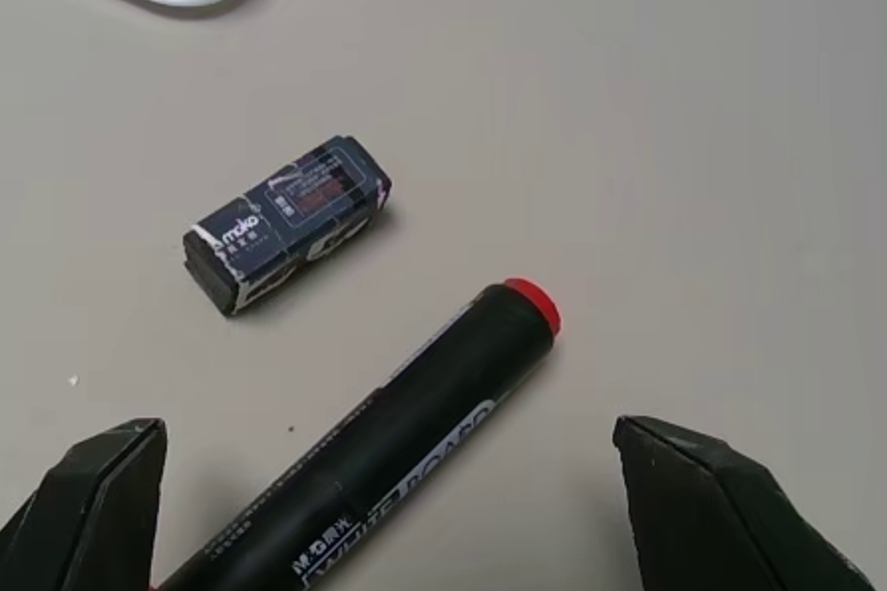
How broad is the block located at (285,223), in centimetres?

around 2 centimetres

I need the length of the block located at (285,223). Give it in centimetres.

around 4 centimetres

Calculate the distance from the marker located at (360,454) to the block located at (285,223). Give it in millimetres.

around 49 millimetres

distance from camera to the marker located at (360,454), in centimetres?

around 14 centimetres

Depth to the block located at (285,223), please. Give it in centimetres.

around 16 centimetres

